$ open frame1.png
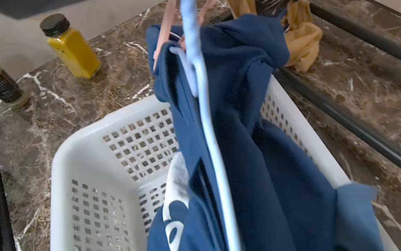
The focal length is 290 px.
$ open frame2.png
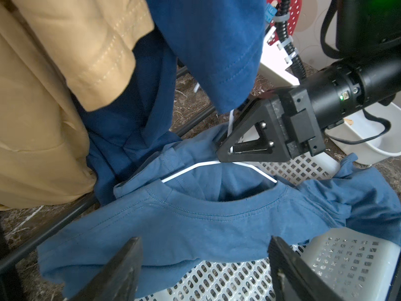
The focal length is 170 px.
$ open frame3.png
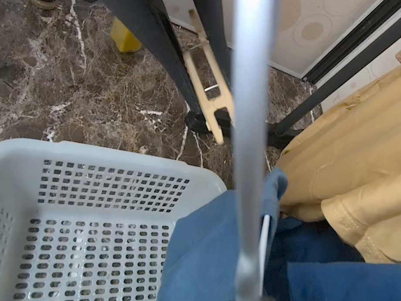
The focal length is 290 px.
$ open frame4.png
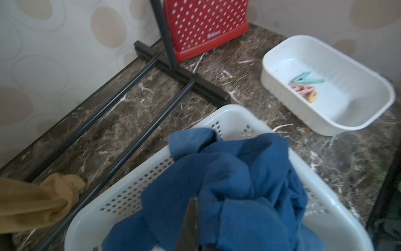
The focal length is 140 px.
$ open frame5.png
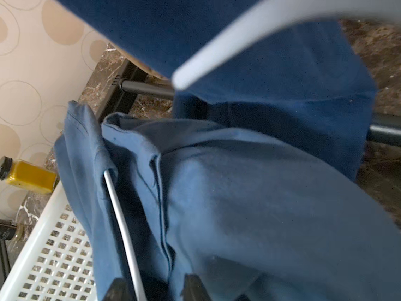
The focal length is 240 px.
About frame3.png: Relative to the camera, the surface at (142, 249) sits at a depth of 0.434 m.
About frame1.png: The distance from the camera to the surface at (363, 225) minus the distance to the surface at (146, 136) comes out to -0.184 m.
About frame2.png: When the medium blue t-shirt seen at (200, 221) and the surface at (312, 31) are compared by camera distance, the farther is the surface at (312, 31).
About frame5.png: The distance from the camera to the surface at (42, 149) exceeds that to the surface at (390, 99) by 0.360 m.
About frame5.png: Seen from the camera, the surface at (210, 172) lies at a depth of 0.133 m.
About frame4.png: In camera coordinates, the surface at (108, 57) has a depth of 0.475 m.
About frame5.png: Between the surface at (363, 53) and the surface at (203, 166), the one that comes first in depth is the surface at (203, 166).
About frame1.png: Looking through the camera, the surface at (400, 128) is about 0.361 m away.
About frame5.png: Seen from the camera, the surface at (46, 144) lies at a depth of 0.587 m.
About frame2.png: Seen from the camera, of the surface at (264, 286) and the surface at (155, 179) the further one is the surface at (264, 286).
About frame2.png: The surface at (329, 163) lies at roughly 0.262 m from the camera.
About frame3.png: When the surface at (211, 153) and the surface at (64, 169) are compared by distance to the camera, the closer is the surface at (64, 169).
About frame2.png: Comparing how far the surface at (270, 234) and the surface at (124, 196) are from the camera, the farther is the surface at (270, 234).
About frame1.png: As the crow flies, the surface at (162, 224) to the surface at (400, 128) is 0.338 m.
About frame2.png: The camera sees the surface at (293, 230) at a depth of 0.240 m.
